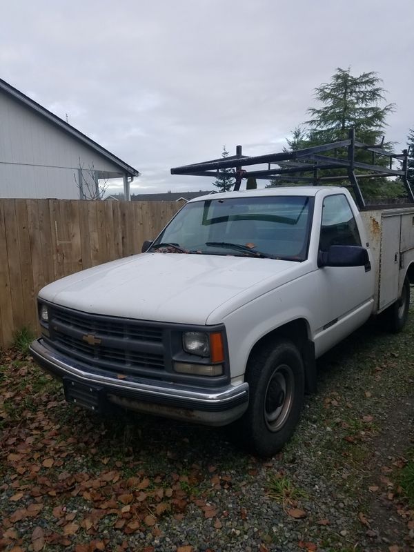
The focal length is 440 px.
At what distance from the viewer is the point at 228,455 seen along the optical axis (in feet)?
11.0

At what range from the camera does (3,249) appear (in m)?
5.47

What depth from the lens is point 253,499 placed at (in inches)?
113

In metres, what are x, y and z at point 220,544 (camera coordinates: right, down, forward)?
(0.08, 1.54, 2.54)

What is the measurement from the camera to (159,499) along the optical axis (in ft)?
9.45

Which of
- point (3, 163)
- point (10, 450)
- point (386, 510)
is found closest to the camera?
point (386, 510)

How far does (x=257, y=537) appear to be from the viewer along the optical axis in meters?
2.58

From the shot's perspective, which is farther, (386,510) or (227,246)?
(227,246)

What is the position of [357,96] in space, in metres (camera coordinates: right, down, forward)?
(8.16, -9.73, 23.98)

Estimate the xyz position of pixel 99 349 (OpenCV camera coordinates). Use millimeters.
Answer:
(-750, 513, 3084)

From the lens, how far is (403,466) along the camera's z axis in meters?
3.21

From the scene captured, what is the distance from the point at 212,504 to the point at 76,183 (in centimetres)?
1420

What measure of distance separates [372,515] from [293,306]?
144 cm

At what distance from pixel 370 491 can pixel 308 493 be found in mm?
426

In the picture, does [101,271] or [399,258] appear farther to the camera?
[399,258]

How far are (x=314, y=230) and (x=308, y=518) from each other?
2.24 m

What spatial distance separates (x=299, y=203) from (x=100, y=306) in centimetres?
216

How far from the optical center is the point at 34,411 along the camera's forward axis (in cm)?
415

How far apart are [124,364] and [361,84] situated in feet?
82.7

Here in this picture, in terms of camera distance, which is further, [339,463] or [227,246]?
[227,246]

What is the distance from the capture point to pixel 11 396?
443 cm

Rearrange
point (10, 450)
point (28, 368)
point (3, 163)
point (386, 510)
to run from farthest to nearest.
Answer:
point (3, 163) → point (28, 368) → point (10, 450) → point (386, 510)

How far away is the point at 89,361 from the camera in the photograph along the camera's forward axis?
3158 millimetres
